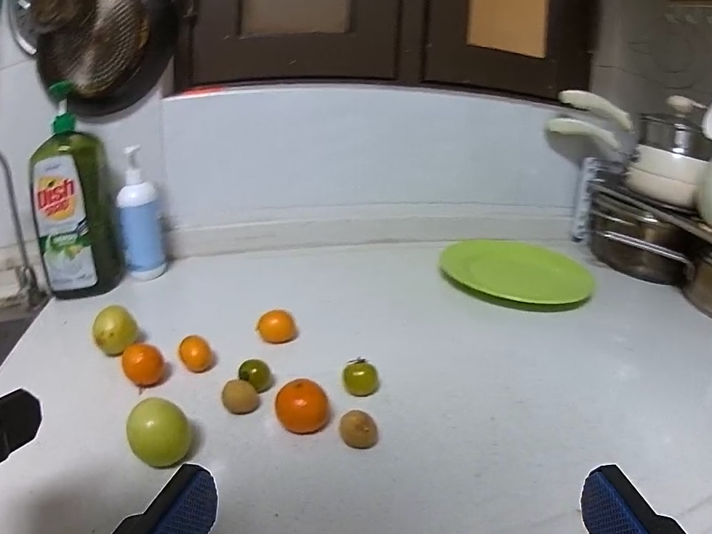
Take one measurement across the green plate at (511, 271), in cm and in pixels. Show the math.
Physical size ≈ 21.8 cm
Opposite edges: (440, 257), (593, 287)
Size in pixels = √((593 - 440)² + (287 - 257)²) = 156 px
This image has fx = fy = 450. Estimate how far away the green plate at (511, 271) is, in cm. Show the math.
Depth = focal length · physical size / size in pixels = 450 · 21.8 / 156 = 62.9 cm
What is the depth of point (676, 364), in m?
0.448
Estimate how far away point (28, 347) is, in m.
0.396
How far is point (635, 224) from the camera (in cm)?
63.2
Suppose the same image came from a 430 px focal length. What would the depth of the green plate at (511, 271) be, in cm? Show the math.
Depth = focal length · physical size / size in pixels = 430 · 21.8 / 156 = 60.1 cm
